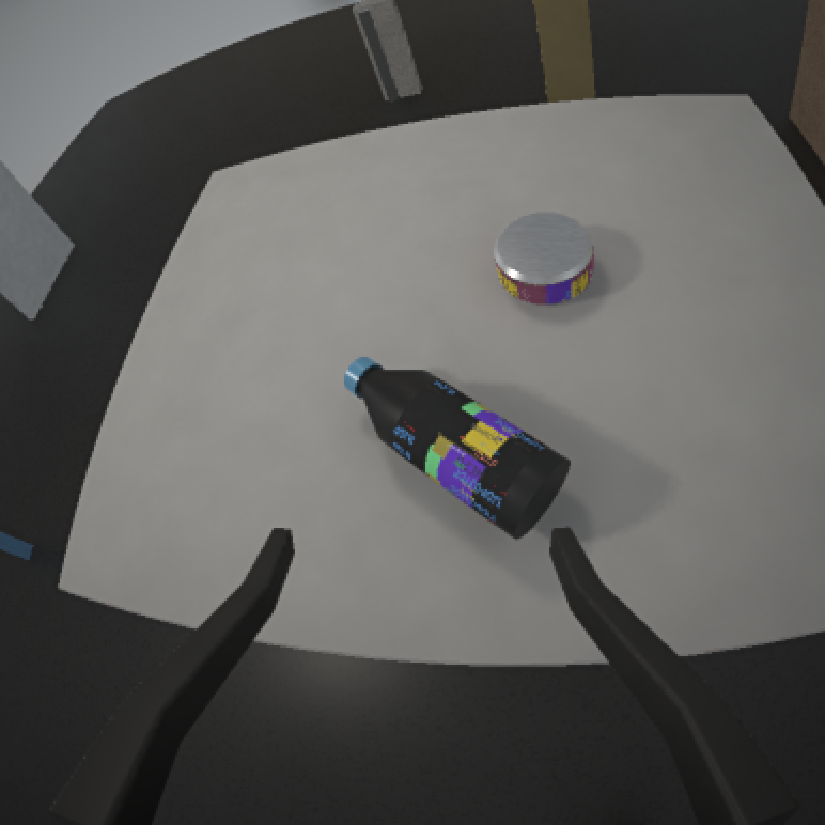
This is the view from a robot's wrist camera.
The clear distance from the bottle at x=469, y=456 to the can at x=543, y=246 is 10.6 cm.
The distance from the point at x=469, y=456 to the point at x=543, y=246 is 19.9 cm.
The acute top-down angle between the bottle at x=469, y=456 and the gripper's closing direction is 41 degrees.
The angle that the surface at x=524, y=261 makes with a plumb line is 89 degrees.
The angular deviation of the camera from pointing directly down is 31 degrees.
